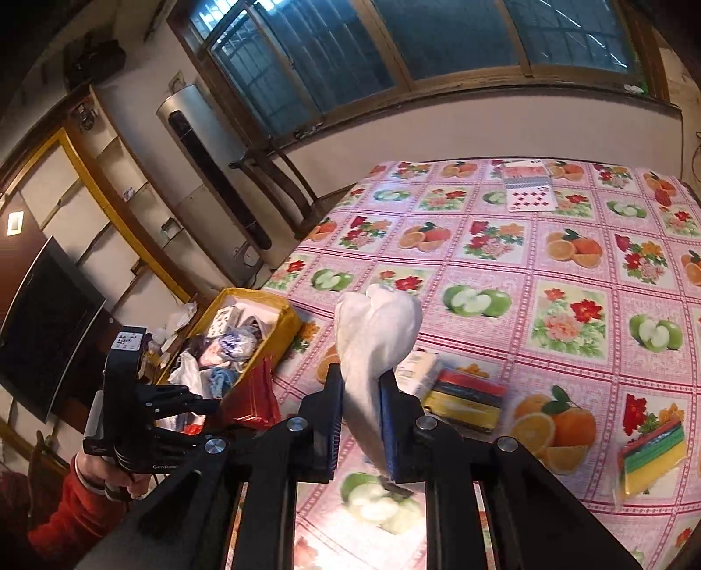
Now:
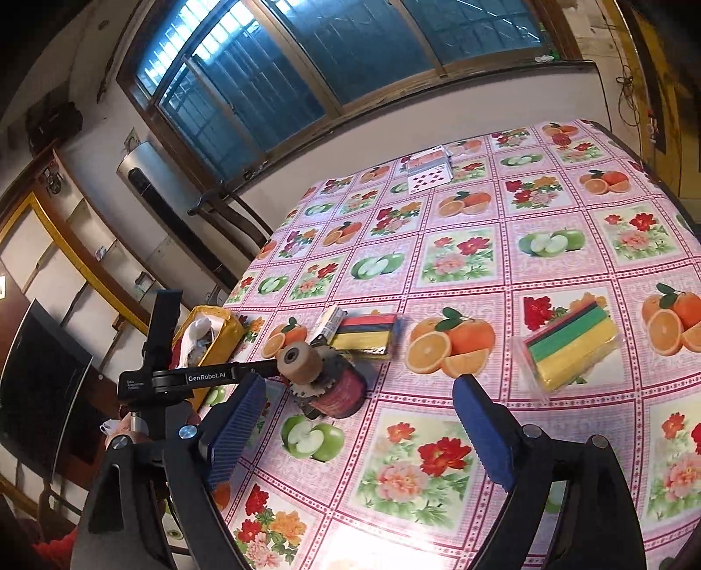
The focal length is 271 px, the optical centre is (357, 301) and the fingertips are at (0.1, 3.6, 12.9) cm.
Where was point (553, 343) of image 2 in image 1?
[643, 457]
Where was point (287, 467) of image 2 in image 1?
[345, 529]
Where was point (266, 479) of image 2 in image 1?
[316, 536]
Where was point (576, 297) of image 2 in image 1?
[665, 405]
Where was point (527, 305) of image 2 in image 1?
[628, 404]
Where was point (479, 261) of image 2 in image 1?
[592, 335]
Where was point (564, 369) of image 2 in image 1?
[642, 483]
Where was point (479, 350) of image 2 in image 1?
[579, 446]
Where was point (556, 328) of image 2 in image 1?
[648, 441]
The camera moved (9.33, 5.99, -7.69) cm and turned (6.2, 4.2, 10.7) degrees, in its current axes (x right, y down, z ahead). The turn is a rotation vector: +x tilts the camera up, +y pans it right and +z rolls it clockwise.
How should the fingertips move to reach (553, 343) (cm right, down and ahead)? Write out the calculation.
In image 1: (643, 457)
Lens distortion: too large to triangulate
Depth ≈ 17.4 cm
Right of the camera ≈ 15.7 cm
Down from the camera ≈ 3.3 cm
From the fingertips = (right, down, depth) - fingertips = (15.7, 3.3, 17.4) - (0.1, 3.6, 12.9) = (15.6, -0.3, 4.5) cm
If I closed now, would that point be between the fingertips? no
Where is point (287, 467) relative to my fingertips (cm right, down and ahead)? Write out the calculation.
In image 1: (345, 529)
Lens distortion: too large to triangulate
Depth ≈ 24.2 cm
Right of the camera ≈ -7.5 cm
Down from the camera ≈ 17.6 cm
From the fingertips = (right, down, depth) - fingertips = (-7.5, 17.6, 24.2) - (0.1, 3.6, 12.9) = (-7.6, 14.0, 11.3) cm
If I closed now, would that point be between the fingertips? no
